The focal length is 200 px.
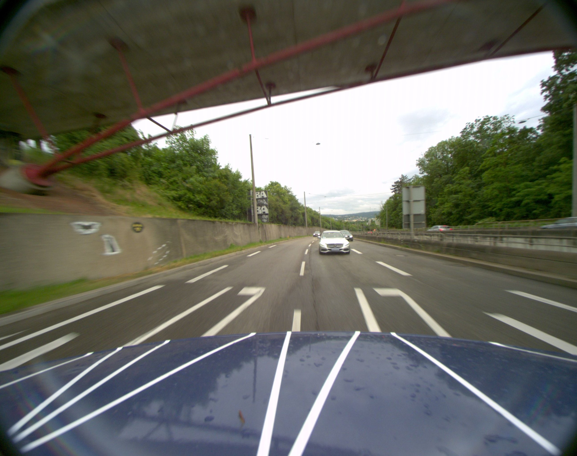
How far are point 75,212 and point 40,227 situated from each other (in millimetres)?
2985

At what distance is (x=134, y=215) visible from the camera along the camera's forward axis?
9300 millimetres

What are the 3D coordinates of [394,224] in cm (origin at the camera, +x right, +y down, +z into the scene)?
(3730, -199, 7238)

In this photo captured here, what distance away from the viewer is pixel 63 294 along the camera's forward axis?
16.4 feet

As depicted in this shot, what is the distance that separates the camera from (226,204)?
19.0 metres

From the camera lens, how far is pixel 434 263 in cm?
925

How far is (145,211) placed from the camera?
11.0 metres

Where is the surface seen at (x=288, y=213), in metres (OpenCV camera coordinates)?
(-0.21, -3.12, 38.48)

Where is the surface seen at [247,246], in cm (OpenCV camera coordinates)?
(-362, 138, 1757)

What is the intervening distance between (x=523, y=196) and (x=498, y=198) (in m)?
4.61

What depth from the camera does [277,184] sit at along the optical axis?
51.2 meters

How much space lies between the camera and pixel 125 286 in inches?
235

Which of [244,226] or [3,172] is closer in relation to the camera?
[3,172]

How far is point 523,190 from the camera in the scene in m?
24.7

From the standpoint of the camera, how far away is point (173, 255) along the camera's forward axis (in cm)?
948

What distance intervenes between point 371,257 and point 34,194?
14.4 meters

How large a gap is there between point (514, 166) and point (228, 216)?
42.0m

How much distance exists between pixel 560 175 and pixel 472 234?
12.8 m

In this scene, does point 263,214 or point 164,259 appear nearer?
point 164,259

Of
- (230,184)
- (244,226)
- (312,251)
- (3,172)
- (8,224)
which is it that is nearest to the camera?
(8,224)

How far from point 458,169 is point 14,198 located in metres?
53.9

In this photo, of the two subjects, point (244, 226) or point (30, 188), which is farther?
point (244, 226)

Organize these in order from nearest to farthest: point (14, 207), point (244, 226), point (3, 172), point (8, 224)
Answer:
1. point (8, 224)
2. point (14, 207)
3. point (3, 172)
4. point (244, 226)
